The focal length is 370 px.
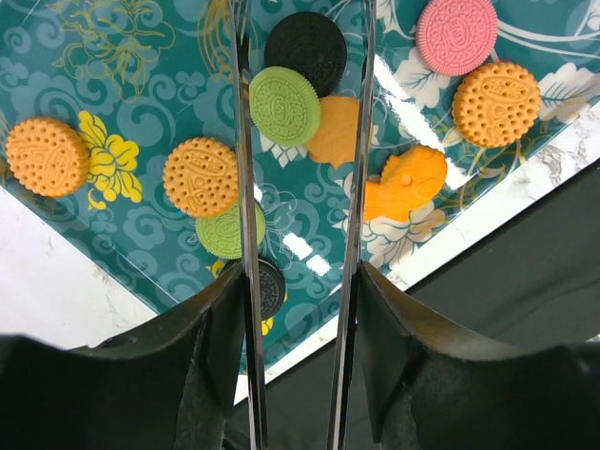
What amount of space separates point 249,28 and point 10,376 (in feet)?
0.707

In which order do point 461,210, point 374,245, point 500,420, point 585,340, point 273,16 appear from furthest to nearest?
point 585,340 > point 374,245 > point 461,210 > point 273,16 > point 500,420

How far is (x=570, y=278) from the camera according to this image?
0.257 metres

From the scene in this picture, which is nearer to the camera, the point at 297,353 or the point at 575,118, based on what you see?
the point at 575,118

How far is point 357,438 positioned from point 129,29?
33.3cm

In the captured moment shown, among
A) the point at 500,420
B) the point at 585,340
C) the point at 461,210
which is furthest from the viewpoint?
the point at 585,340

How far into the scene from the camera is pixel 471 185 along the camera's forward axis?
0.233m

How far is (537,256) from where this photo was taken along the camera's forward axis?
25.4 centimetres

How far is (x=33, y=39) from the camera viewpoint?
0.703 ft

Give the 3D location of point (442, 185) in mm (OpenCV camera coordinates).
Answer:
(92, -25, 238)

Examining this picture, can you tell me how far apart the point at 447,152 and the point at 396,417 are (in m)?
0.186

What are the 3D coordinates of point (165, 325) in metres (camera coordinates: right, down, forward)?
(-0.031, 0.023, 0.085)

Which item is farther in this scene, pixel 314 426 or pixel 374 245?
pixel 314 426

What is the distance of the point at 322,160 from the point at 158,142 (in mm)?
103

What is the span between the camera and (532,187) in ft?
0.793

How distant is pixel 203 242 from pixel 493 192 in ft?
0.630

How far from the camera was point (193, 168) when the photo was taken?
22.1 centimetres

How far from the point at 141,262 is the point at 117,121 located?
0.308 ft

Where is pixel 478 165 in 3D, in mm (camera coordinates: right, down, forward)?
(113, -38, 234)

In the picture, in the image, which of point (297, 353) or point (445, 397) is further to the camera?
point (297, 353)

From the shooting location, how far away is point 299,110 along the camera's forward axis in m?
0.198

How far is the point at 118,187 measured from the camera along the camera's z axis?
9.47 inches

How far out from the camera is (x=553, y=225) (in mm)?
247
